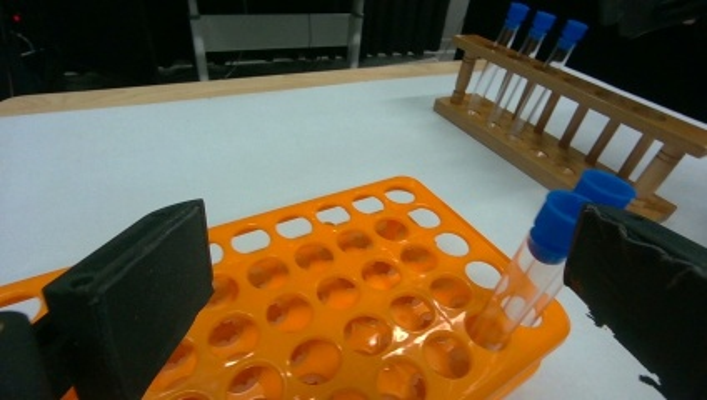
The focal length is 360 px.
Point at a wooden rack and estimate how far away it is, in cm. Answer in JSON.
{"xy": [544, 154], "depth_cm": 34.9}
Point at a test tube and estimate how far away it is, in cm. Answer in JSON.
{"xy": [514, 15], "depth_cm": 33.2}
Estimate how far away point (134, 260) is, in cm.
6.2
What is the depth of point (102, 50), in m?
1.515
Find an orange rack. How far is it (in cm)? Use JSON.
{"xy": [354, 270], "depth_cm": 16.4}
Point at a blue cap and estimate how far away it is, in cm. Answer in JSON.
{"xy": [556, 220], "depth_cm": 9.1}
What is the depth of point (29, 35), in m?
1.437
